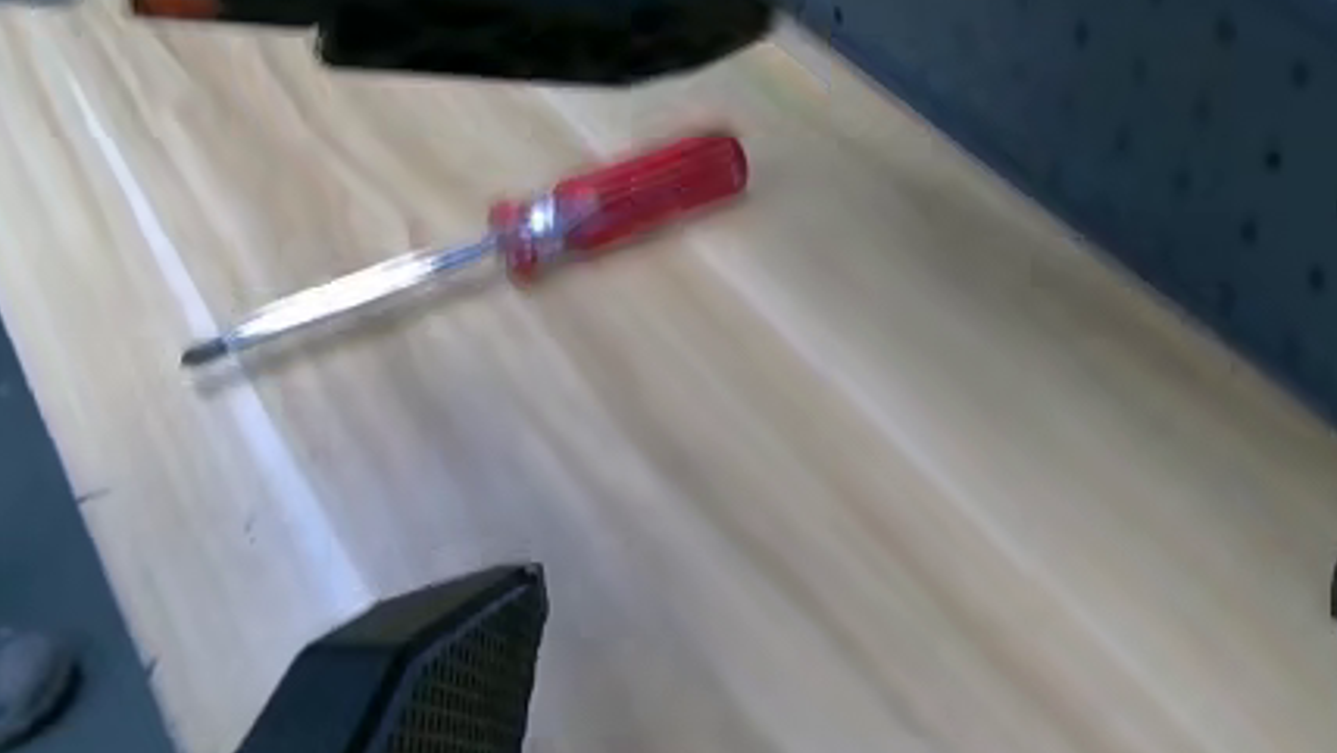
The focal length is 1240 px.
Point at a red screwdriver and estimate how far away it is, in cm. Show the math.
Pixel: (604, 207)
Edge pixels: (187, 368), (741, 154)
Size in pixels = √((741 − 187)² + (368 − 154)²) = 594 px
Physical size ≈ 17.8 cm
Depth = focal length × physical size ÷ size in pixels = 1240 × 17.8 ÷ 594 = 37.2 cm
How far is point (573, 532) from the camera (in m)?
0.315
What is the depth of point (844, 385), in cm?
34.8
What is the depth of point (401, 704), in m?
0.075
